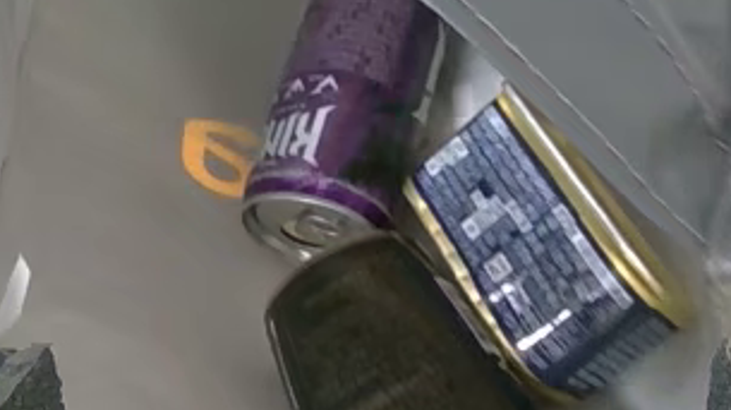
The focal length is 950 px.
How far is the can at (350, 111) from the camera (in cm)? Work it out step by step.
Real span ~ 5.1 cm
Edge pixels: (278, 87), (414, 133)
Span in the image = sqrt((414 - 278)**2 + (133 - 87)**2) = 144 px
Depth = focal length * real span / span in the image = 950 * 5.1 / 144 = 33.6 cm
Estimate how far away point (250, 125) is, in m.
0.378
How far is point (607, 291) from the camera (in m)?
0.279
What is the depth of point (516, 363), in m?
0.289
